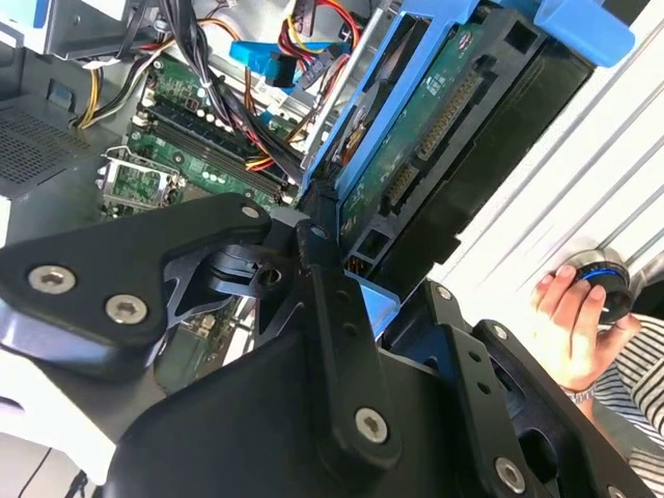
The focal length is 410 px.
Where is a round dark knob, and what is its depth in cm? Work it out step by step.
Pixel: (598, 267)
Opposite edges: (587, 251), (625, 315)
Apparent size = √((625 − 587)² + (315 − 251)²) = 74 px
Physical size ≈ 7.3 cm
Depth = focal length × physical size ÷ apparent size = 410 × 7.3 ÷ 74 = 40.4 cm
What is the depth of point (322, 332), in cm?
7.6
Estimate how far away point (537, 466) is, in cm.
9.1
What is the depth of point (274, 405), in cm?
6.6
